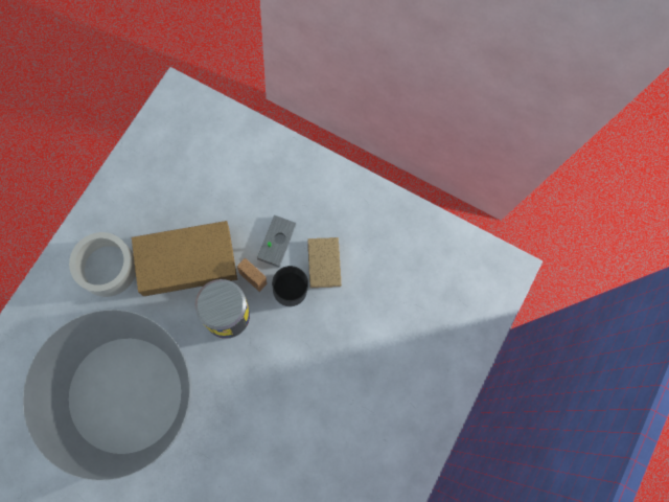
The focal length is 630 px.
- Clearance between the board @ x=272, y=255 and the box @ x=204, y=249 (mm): 37
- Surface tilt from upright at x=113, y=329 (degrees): 23
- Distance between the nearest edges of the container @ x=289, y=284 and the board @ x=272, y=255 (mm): 12
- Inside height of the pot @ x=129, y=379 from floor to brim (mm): 104
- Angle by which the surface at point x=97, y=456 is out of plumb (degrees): 25
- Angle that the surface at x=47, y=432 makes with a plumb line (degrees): 13
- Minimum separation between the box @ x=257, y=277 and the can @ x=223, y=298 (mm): 26
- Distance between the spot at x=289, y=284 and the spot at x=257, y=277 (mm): 71
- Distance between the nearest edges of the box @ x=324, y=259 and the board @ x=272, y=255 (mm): 27
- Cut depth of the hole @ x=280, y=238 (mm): 9
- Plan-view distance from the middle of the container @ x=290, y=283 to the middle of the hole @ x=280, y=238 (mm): 84
